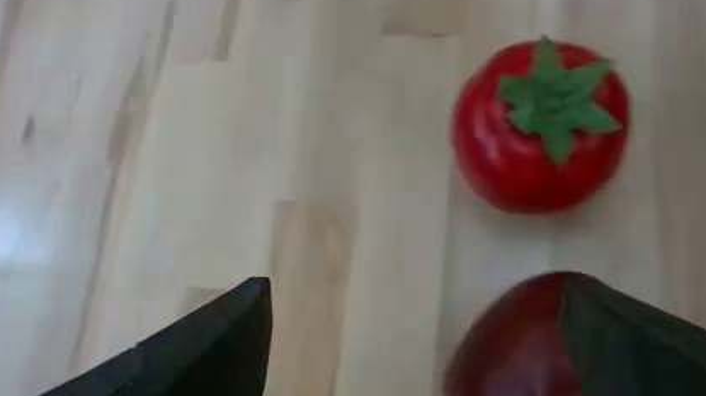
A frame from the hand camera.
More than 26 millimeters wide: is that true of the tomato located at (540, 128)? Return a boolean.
True
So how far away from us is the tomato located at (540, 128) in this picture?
0.194 meters
